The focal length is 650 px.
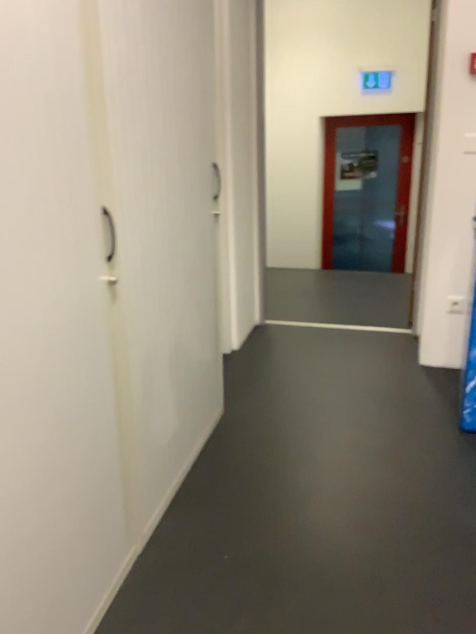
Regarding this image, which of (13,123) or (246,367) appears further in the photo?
(246,367)

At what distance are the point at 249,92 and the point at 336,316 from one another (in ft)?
5.02

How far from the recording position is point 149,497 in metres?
2.25

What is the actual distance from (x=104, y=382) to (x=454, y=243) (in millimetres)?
2066

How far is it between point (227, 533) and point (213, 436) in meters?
0.67

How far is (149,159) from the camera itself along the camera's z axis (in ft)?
6.72

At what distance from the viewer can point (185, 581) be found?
6.58ft

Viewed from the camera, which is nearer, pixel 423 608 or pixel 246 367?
pixel 423 608

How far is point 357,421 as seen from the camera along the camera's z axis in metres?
2.95

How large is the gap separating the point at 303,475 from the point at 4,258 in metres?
1.63

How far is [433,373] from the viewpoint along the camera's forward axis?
337cm

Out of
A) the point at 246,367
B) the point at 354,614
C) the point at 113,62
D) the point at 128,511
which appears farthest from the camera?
the point at 246,367

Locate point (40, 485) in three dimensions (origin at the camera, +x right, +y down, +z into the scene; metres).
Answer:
(-0.46, 0.39, 1.50)

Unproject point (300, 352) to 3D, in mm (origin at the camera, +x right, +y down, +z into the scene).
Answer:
(356, 201, 3724)

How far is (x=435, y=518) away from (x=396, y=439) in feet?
1.76

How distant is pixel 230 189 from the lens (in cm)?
352

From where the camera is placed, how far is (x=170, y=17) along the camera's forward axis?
213 cm

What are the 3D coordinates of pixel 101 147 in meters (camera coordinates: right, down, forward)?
(-0.35, -0.44, 1.67)

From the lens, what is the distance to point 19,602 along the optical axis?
1.45m

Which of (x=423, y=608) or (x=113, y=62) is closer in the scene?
(x=113, y=62)

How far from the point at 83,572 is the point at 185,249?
48.5 inches

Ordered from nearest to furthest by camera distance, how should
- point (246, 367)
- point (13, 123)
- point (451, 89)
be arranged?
point (13, 123)
point (451, 89)
point (246, 367)

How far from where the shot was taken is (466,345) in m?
2.69
